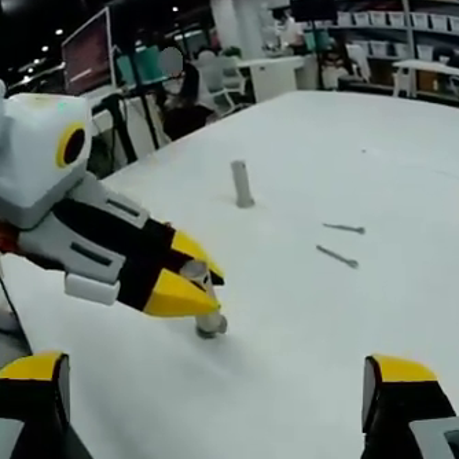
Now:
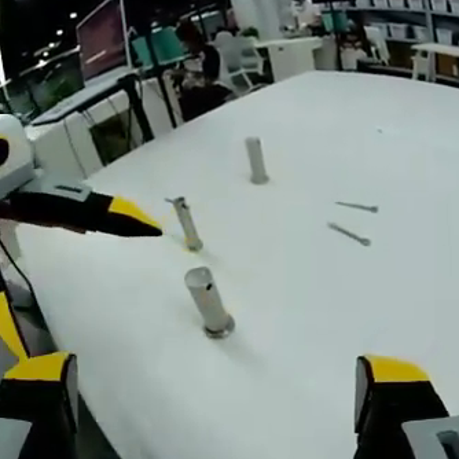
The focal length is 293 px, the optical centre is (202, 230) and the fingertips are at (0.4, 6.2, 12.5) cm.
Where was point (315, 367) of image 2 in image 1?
[310, 382]
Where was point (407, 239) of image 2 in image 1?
[394, 259]
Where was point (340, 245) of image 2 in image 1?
[328, 267]
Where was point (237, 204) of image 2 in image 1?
[224, 228]
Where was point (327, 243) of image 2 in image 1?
[315, 266]
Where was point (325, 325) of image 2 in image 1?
[316, 344]
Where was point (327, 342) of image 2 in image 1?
[322, 356]
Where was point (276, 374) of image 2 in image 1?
[272, 387]
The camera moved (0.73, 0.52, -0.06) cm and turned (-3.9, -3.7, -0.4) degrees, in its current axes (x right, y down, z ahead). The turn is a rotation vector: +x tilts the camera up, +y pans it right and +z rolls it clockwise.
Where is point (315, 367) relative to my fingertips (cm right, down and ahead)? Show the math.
In image 1: (310, 382)
Lens distortion: too large to triangulate
Depth by eye ≈ 18.2 cm
Right of the camera ≈ 8.1 cm
Down from the camera ≈ 9.8 cm
Offset = (right, down, depth) - fingertips = (8.1, 9.8, 18.2) - (0.4, 6.2, 12.5) = (7.7, 3.6, 5.7) cm
Would closing now pinch that exact spot? no
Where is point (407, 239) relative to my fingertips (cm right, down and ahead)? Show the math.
In image 1: (394, 259)
Lens distortion: too large to triangulate
Depth by eye ≈ 24.3 cm
Right of the camera ≈ 20.7 cm
Down from the camera ≈ 0.9 cm
Offset = (right, down, depth) - fingertips = (20.7, 0.9, 24.3) - (0.4, 6.2, 12.5) = (20.3, -5.3, 11.8) cm
Would closing now pinch that exact spot? no
